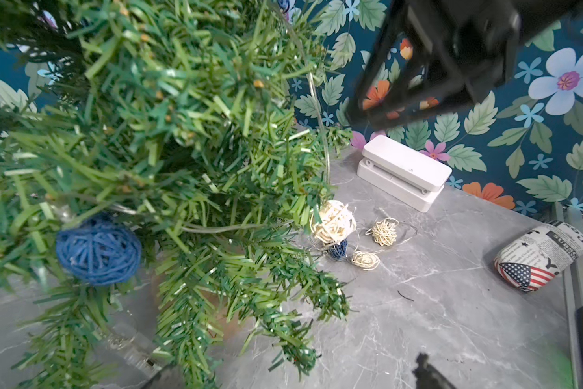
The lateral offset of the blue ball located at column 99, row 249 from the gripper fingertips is 0.083 m to the left.
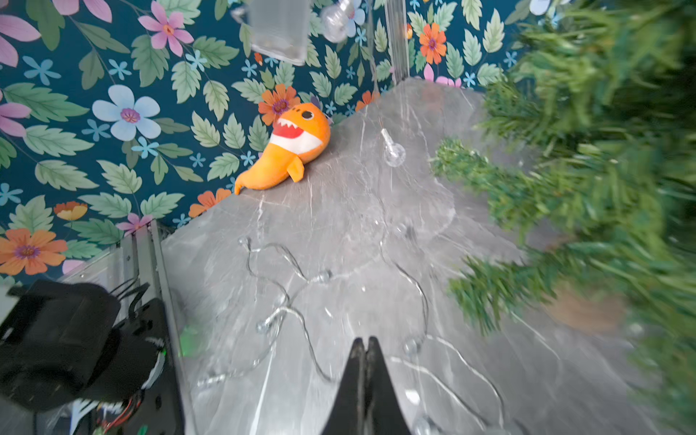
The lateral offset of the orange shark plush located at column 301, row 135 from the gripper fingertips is 0.115 m to the left.
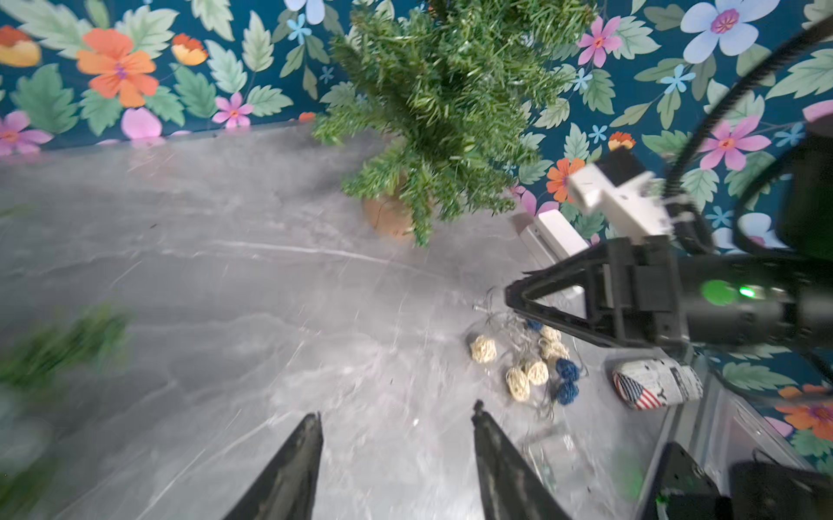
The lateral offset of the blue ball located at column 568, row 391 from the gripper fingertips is 0.220 m to the right.
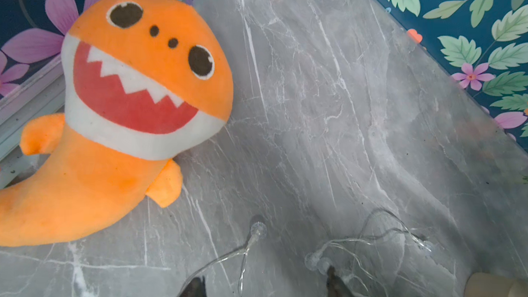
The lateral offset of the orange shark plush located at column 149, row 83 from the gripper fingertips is 0.079 m to the left.
